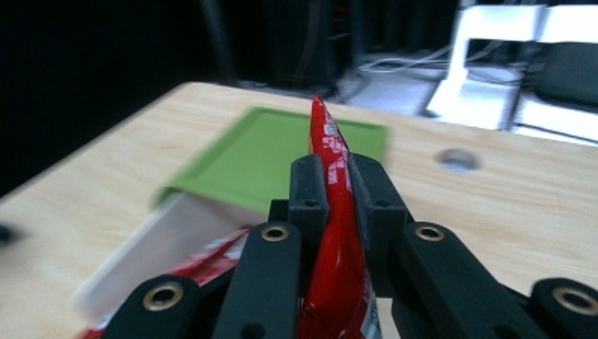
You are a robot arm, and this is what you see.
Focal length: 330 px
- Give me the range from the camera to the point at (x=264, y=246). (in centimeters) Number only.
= 6.9
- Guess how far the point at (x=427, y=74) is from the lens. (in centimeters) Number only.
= 177.8
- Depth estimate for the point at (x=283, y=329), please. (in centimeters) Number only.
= 5.0
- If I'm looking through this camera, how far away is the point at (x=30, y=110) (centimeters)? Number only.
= 81.0
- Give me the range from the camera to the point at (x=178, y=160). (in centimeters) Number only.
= 48.7
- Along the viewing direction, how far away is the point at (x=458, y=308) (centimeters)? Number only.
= 5.2
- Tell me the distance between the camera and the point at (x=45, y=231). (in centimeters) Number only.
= 40.1
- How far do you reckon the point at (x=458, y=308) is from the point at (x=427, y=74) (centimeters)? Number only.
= 193.0
